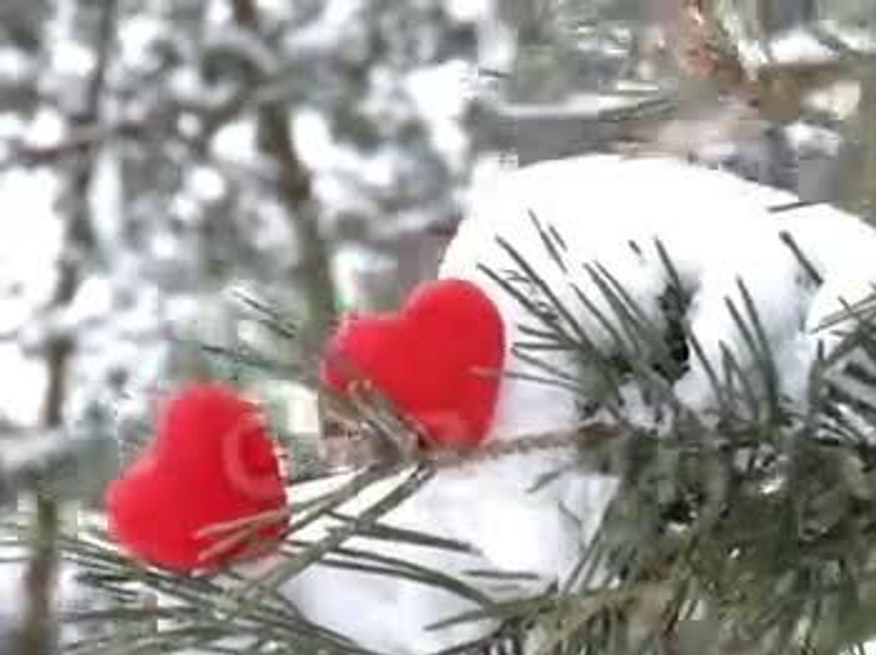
[request] Give the depth of the large red heart at (429, 361) relative to the camera. (Unit: inches) No need to be exact. Leave out the unit.
[reply] 26
[request] Find the depth of the red fabric heart at (201, 486). (Unit: inches) No need to be exact. Leave out the unit.
[reply] 26
[request] How far off is the red fabric heart at (201, 486) from the spot at (734, 311), in inches? No need to be exact. Leave out the unit.
[reply] 5
[request] Compute the depth of the spot at (569, 621) in camera coordinates. (Unit: inches) No need to be exact. Leave out the unit.
[reply] 27
[request] How far does the spot at (827, 461) lie from the point of view of this shot, in inches? No need to be exact. Leave out the unit.
[reply] 27
[request] Tell me the distance from the camera to the spot at (734, 311). (Unit: inches) No need to be exact. Leave out the unit.
[reply] 26
[request] How far from the camera would you say the spot at (211, 581) is, in inches? No need to be exact. Leave out the unit.
[reply] 26
